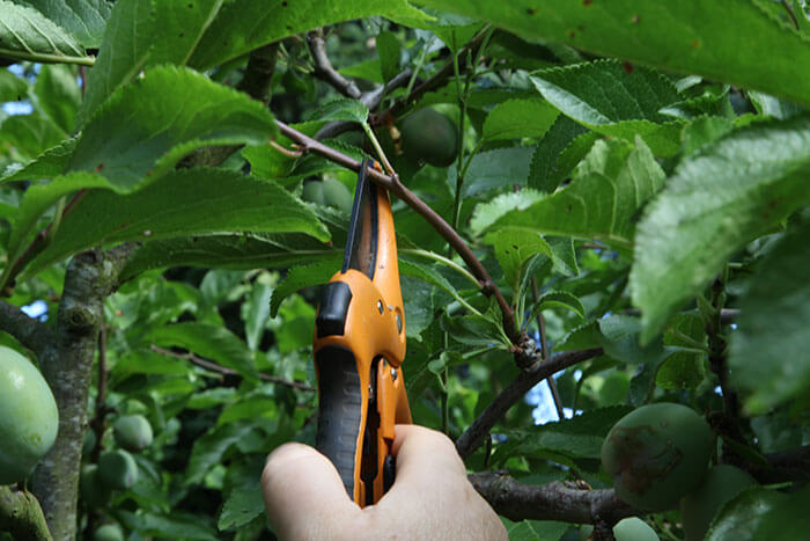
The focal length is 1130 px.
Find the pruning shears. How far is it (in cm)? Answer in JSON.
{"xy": [361, 350], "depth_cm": 46.4}
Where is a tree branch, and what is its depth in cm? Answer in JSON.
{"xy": [435, 224], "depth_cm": 51.8}
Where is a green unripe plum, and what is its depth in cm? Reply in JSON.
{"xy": [657, 454], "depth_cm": 41.3}
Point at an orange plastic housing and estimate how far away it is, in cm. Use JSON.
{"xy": [368, 349], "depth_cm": 47.3}
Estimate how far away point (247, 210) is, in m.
0.410
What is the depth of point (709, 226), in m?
0.319
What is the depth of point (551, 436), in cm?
57.8
